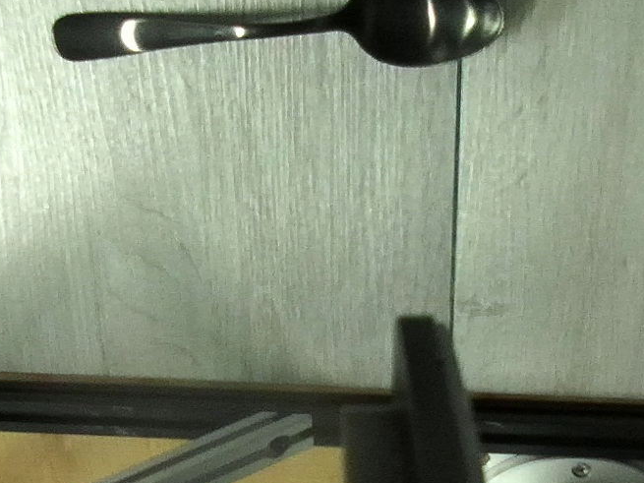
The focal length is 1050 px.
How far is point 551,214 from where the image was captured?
0.482 m

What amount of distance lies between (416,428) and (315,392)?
0.422m

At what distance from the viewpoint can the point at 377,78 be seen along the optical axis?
467 mm

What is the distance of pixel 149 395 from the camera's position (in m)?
0.548

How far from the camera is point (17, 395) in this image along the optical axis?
0.554 meters

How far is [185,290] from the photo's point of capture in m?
0.525

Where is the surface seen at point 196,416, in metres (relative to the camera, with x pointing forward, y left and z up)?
(0.538, 0.065, -0.090)

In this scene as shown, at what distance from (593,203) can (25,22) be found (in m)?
0.264

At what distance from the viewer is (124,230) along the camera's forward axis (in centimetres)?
51.6

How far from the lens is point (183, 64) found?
0.476 meters

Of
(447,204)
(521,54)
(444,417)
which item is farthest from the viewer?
(447,204)

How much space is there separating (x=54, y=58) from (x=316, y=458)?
0.243 meters

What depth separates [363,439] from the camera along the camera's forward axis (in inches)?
5.18

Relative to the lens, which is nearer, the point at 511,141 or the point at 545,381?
the point at 511,141

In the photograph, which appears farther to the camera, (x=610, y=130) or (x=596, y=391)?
(x=596, y=391)

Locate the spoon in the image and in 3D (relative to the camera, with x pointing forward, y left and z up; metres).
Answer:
(420, 15), at (0.435, -0.039, 0.090)

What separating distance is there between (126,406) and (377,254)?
0.156 m

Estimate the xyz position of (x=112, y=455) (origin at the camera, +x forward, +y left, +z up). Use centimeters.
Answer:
(57.2, 11.5, -11.8)
